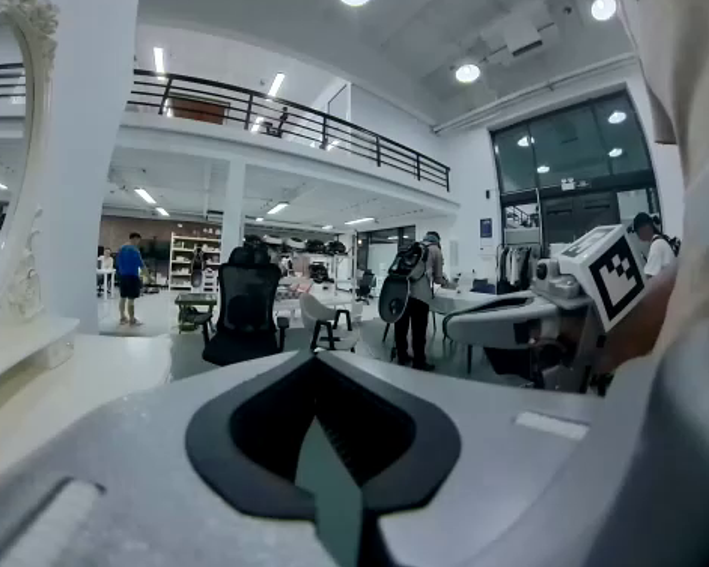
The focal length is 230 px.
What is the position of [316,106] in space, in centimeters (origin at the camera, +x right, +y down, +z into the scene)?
(-75.2, -412.8, 425.1)

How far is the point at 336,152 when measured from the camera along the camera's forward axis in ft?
10.837

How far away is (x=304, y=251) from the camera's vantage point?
11.138 feet

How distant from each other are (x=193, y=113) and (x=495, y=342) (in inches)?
150.78

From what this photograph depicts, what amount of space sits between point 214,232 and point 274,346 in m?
4.628

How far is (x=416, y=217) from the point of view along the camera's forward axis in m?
5.758

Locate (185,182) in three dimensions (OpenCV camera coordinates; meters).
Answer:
(-3.086, -1.790, 3.187)

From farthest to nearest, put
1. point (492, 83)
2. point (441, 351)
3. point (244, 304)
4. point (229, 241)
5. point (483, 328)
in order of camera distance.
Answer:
point (492, 83) → point (441, 351) → point (229, 241) → point (244, 304) → point (483, 328)

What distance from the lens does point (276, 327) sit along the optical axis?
1.860 meters

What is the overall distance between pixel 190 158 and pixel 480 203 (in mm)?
6149

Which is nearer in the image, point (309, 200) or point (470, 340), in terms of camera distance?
point (470, 340)

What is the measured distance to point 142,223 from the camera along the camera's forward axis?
382.6cm

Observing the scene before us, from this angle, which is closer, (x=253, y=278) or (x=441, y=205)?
(x=253, y=278)

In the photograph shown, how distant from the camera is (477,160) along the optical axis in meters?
5.023

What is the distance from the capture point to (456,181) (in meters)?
5.527

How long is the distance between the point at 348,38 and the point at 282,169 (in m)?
2.957

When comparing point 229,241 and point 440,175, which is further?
point 440,175

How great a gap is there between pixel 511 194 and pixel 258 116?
221.02 inches

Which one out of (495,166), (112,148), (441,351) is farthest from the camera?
(495,166)

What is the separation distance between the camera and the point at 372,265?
6.263 m

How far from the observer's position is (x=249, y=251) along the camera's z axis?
174.5 cm

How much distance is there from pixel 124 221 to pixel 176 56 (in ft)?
12.890

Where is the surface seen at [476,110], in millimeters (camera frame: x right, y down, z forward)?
(3142, -3963, 4302)
